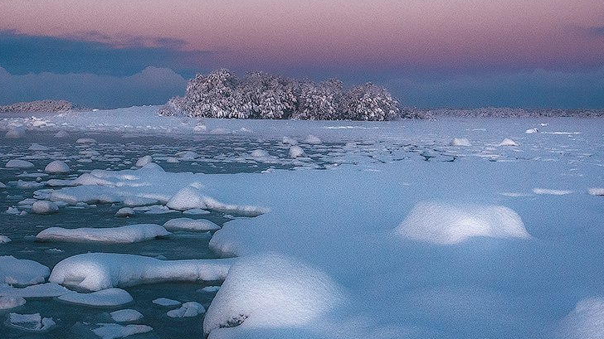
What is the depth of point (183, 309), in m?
4.152
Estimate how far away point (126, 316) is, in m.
4.043
